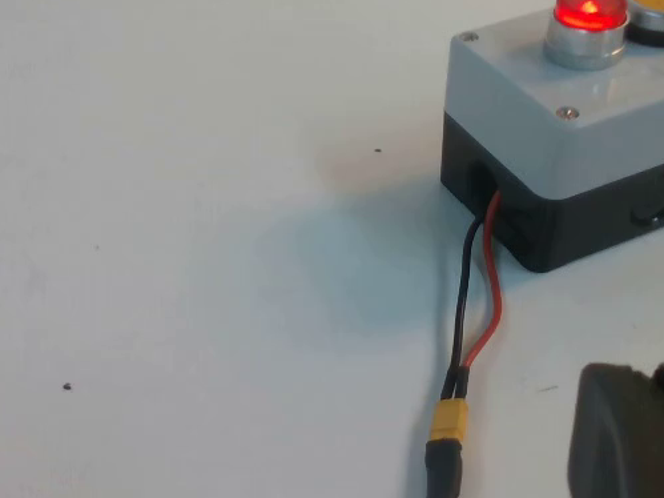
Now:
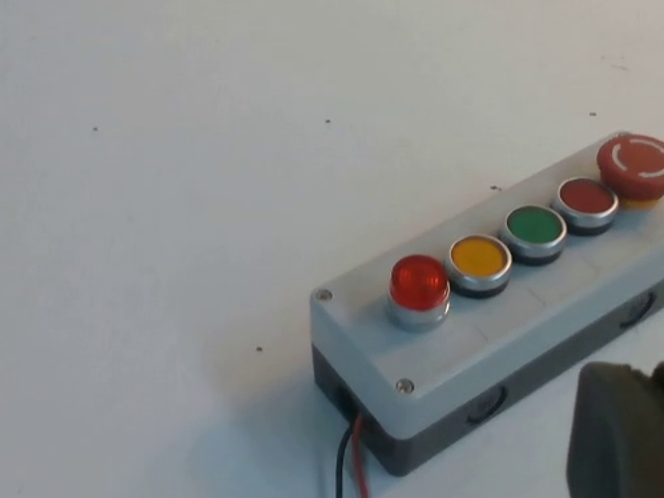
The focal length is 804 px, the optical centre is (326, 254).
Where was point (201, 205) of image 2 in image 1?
[324, 35]
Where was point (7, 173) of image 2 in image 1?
[125, 3]
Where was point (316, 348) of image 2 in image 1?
[449, 118]
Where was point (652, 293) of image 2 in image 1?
out of view
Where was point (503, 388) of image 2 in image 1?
out of view
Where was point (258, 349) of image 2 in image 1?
[377, 151]
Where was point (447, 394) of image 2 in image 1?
[617, 140]
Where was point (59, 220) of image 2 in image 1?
[172, 39]
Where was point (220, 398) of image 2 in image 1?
[329, 190]
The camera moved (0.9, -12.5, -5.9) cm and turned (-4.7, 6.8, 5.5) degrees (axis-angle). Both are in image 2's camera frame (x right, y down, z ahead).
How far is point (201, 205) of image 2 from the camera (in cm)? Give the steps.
Same point in image 1: (324, 35)
Lens distortion: small
Corrected for the turn = (324, 35) rotated by (4.7, -6.8, -5.5) degrees = (202, -34)
Disparity in y = -34 - 205 = -239 px
Pixels from centre = -34 - 254 = -288 px
Depth = (focal length · move down - pixels from centre · move ahead) / disparity = (804 · (-12.5) - (-288) · (-5.9)) / (-239) = (-10050 - 1699.2) / (-239) = -11749.2 / (-239) = 49.2 cm
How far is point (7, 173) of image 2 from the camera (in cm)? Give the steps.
Same point in image 1: (125, 3)
Lens distortion: small
Corrected for the turn = (125, 3) rotated by (4.7, -6.8, -5.5) degrees = (-16, -56)
Disparity in y = -56 - 173 = -229 px
Pixels from centre = -56 - 254 = -310 px
Depth = (focal length · move down - pixels from centre · move ahead) / disparity = (804 · (-12.5) - (-310) · (-5.9)) / (-229) = (-10050 - 1829) / (-229) = -11879 / (-229) = 51.9 cm
